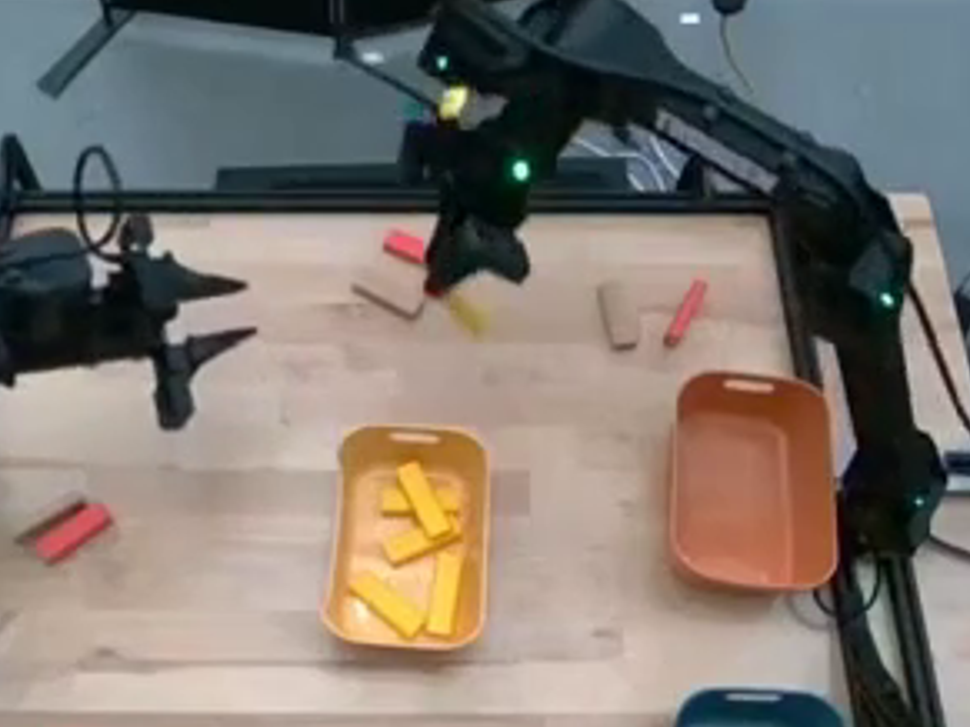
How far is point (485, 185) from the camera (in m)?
0.81
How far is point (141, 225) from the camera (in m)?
0.89
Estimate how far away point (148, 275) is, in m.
0.82
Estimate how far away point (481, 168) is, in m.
0.80
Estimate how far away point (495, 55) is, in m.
0.77
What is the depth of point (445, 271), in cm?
86.2
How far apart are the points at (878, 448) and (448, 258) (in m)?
0.39
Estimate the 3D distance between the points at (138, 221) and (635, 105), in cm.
41.6
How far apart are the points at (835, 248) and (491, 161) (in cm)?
25.1
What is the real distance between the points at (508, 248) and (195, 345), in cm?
27.5
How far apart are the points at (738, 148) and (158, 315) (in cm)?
43.6
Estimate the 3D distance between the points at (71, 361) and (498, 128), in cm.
38.6
